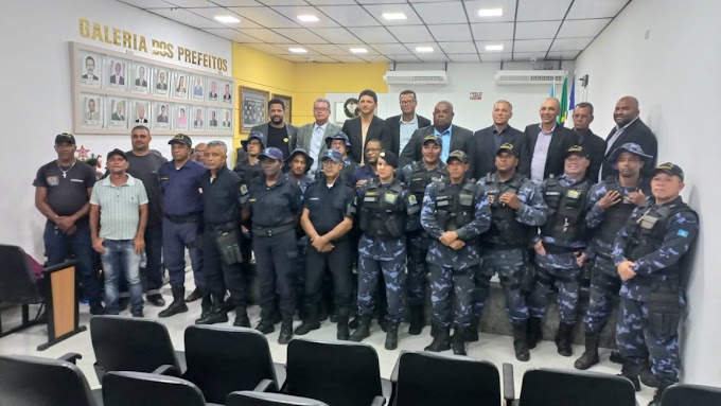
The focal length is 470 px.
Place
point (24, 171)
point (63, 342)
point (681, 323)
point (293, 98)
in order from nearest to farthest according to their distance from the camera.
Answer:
point (681, 323)
point (63, 342)
point (24, 171)
point (293, 98)

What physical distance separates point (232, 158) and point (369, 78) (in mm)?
3489

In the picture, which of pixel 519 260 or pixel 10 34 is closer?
pixel 519 260

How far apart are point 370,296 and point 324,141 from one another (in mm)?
1659

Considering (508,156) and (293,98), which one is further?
(293,98)

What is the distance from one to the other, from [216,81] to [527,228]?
19.4 ft

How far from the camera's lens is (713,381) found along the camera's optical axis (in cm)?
259

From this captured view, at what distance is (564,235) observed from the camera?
3.39 meters

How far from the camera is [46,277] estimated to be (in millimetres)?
3561

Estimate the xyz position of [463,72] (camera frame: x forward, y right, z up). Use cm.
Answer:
(961, 211, 267)

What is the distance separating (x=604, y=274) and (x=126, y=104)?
216 inches

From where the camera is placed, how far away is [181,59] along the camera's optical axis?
22.5 ft

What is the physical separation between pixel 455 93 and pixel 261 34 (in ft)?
13.8

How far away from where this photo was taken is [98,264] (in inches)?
171

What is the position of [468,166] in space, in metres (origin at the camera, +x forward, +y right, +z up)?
(3.51, 0.80, 0.27)

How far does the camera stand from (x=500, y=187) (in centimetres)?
346

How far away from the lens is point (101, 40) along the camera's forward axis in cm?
539

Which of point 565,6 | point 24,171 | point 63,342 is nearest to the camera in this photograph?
point 63,342

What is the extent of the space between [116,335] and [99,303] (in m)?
2.38

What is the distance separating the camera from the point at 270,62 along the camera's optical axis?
9.45 metres

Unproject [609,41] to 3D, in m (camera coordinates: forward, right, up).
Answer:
(5.93, 3.13, 2.03)

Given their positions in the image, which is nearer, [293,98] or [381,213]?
[381,213]

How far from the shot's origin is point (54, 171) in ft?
13.5
